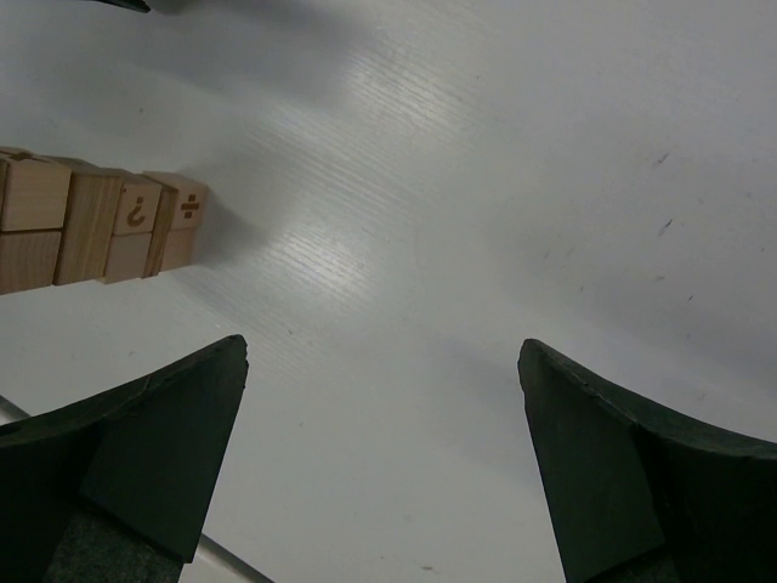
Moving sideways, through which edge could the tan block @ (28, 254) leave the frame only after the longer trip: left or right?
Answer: Right.
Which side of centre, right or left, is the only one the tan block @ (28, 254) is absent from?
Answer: Right.
